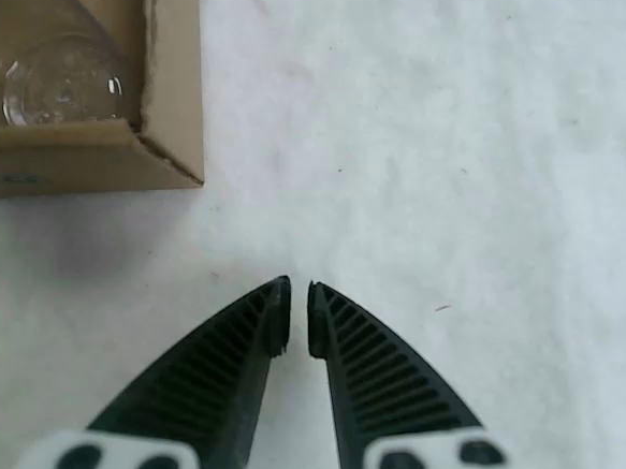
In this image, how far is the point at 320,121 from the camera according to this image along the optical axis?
187mm

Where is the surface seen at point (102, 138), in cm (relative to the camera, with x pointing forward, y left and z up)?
(10.3, 4.5, 2.0)

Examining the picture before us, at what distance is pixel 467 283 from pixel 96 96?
14.7 centimetres

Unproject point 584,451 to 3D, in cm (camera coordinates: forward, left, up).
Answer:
(17.3, -9.6, -7.6)

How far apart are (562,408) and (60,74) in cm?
21.0

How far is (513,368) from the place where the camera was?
0.579 ft

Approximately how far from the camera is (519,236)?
183 millimetres

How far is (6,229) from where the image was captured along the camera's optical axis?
177 mm

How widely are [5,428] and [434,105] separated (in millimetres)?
195

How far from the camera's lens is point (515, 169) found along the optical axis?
0.187 metres

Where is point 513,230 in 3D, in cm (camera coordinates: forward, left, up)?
(18.4, -7.5, 0.2)

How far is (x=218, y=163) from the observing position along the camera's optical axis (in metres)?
0.182

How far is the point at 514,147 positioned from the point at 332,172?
7.0 cm

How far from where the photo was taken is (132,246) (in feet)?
0.584

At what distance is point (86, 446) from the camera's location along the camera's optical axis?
0.075 metres

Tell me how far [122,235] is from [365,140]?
0.097 metres

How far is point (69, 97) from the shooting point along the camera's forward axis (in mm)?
165

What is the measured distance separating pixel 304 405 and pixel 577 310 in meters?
0.105
